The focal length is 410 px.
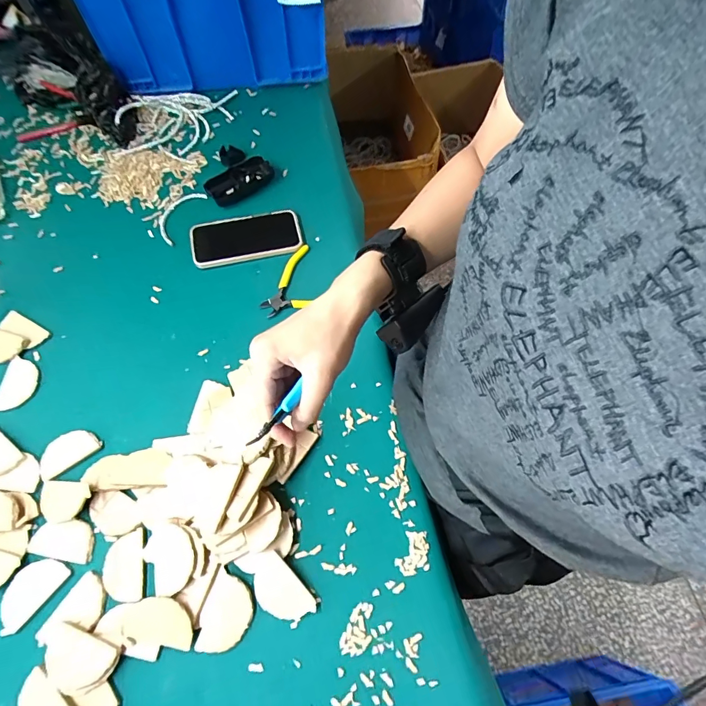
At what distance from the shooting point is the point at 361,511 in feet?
1.528

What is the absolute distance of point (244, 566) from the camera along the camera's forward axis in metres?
0.429

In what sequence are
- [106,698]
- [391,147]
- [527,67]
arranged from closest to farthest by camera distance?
[527,67], [106,698], [391,147]

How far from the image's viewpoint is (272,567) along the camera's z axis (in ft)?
1.408

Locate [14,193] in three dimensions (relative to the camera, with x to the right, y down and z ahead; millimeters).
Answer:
(-550, -259, 658)

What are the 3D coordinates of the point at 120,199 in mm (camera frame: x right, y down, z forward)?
(-377, -249, 658)

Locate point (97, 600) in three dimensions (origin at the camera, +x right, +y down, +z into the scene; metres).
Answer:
(-0.267, 0.260, 0.425)

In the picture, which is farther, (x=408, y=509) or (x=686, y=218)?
(x=408, y=509)

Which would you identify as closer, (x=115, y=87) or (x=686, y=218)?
(x=686, y=218)

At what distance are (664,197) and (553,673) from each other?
1.233m

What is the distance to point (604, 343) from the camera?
16.8cm

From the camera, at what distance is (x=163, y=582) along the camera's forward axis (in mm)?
419

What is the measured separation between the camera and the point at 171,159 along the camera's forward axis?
687mm

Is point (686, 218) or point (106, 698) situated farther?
point (106, 698)

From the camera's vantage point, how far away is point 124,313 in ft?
1.895

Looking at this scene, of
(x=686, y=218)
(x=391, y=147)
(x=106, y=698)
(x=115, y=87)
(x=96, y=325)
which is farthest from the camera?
(x=391, y=147)

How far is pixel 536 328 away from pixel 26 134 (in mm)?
927

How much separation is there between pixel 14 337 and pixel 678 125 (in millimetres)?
697

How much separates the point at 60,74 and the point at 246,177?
43.9 centimetres

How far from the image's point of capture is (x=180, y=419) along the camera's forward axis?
0.512m

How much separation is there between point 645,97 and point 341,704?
51.1 centimetres

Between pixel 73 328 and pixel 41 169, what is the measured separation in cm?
32.6

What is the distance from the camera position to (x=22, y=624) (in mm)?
415
